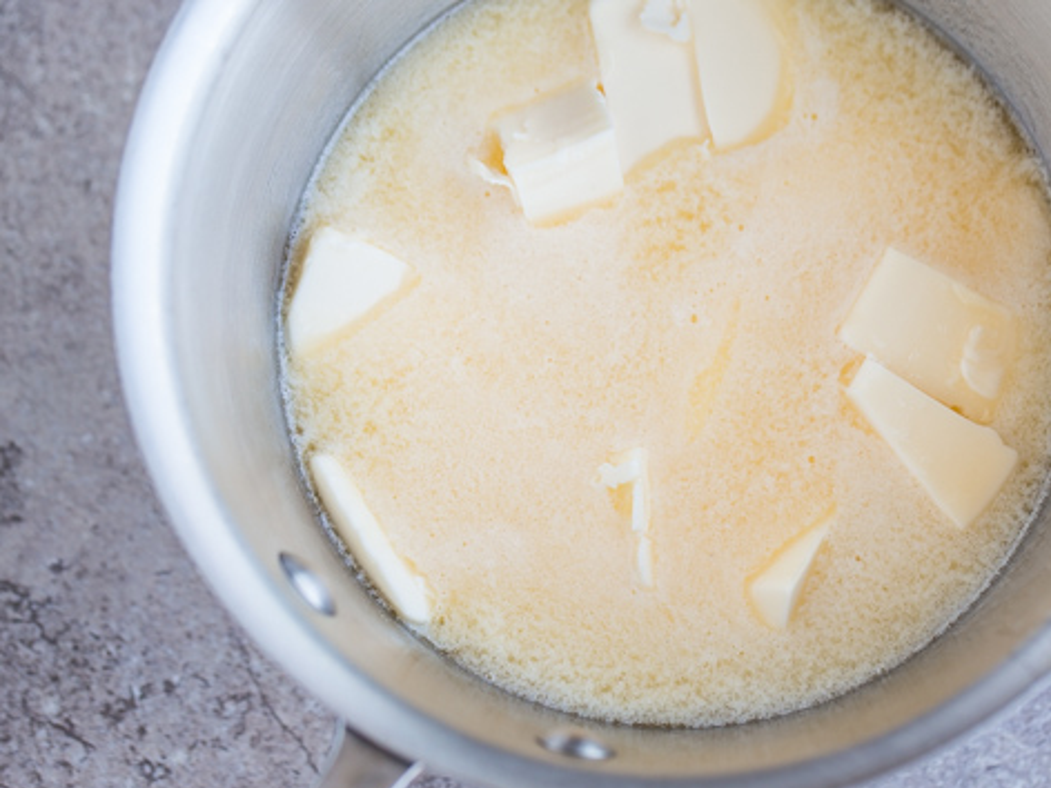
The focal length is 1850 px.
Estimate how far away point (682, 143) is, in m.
0.318
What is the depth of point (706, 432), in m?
0.318
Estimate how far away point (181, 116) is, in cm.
28.0
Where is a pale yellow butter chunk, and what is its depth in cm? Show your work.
Pixel: (934, 335)
Opposite edges: (867, 286), (1000, 381)
Span in the image = √((1000 − 867)² + (381 − 286)²) = 163 px
Actual span ≈ 2.8 cm
Distance = focal length × actual span ÷ span in the image = 1850 × 2.8 ÷ 163 = 31.8 cm
